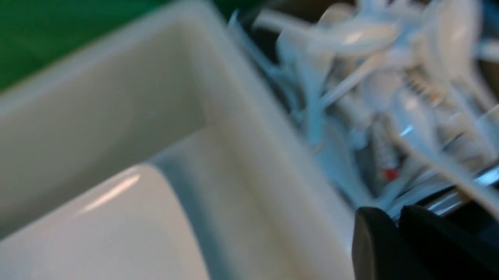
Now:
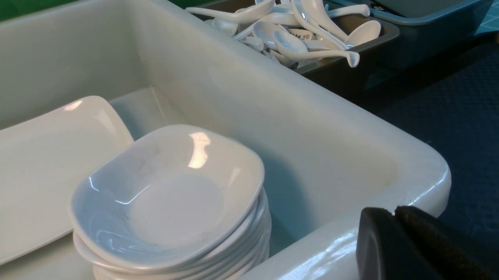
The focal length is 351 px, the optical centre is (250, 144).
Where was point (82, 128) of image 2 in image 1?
[135, 205]
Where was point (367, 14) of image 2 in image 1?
out of view
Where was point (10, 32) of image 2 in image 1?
[32, 117]
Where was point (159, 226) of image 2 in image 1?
out of view
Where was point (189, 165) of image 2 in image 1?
out of view
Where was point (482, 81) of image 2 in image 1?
out of view
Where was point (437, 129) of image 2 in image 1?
out of view
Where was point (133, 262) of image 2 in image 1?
out of view
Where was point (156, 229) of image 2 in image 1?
out of view
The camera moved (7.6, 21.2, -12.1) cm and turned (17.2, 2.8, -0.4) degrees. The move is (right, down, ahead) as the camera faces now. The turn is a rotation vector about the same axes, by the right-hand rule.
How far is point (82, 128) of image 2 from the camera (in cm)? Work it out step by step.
Match in image 1: (135, 205)
Lens distortion: small
Without the rotation = (135, 205) rotated by (-17.2, -2.8, 0.4) degrees = (101, 325)
Disparity in y = 325 - 128 = 197 px
Pixels from centre = 325 - 144 = 181 px
Depth = (focal length · move down - pixels from centre · move ahead) / disparity = (351 · 21.2 - 181 · (-12.1)) / 197 = (7441.2 - (-2190.1)) / 197 = 9631.3 / 197 = 48.9 cm
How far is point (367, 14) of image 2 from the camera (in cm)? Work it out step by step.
Match in image 1: out of view, so can't triangulate
Depth ≈ 47.0 cm
